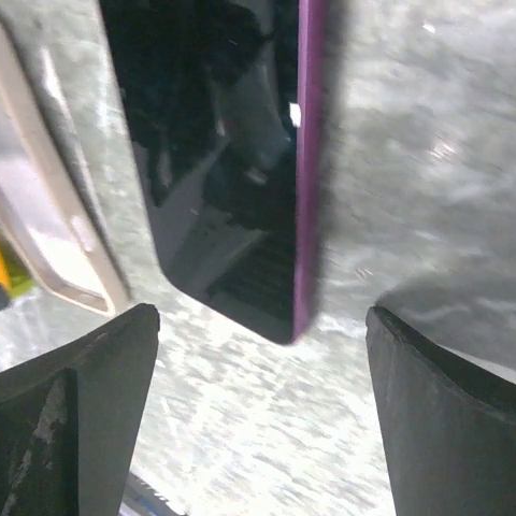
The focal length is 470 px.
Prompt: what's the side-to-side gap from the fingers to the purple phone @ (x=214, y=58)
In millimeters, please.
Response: left: 11 millimeters

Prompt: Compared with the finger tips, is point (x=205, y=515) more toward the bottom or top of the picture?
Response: bottom

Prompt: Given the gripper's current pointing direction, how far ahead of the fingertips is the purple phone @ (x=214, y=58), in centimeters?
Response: 3.7 centimeters

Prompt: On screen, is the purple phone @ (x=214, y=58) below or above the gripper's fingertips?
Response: above

